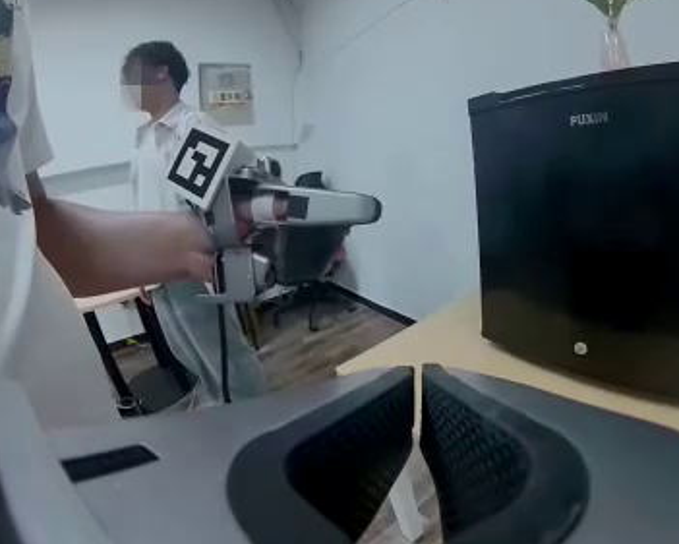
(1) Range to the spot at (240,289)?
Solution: The spot at (240,289) sits about 26.5 cm away.
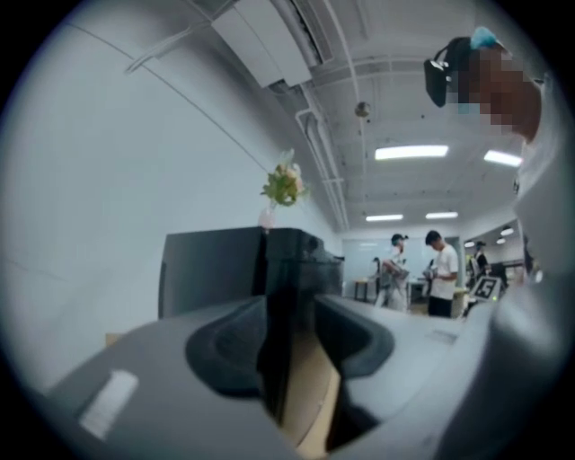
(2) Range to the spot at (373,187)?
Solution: The spot at (373,187) sits about 386.6 cm away.
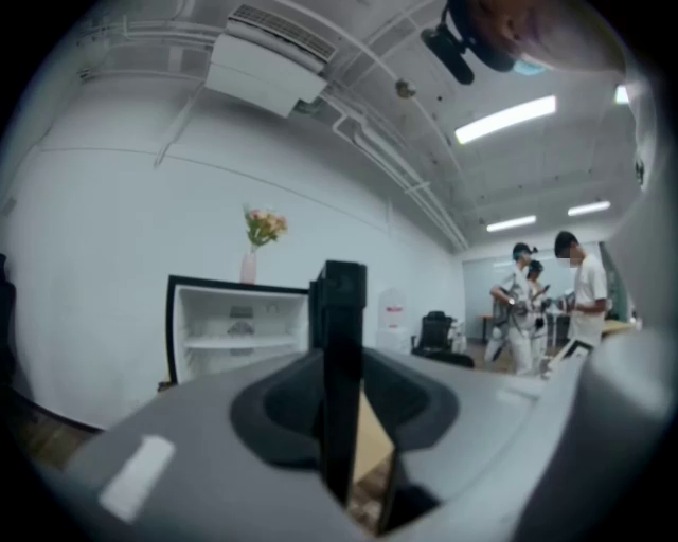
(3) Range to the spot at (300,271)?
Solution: The spot at (300,271) sits about 132.8 cm away.
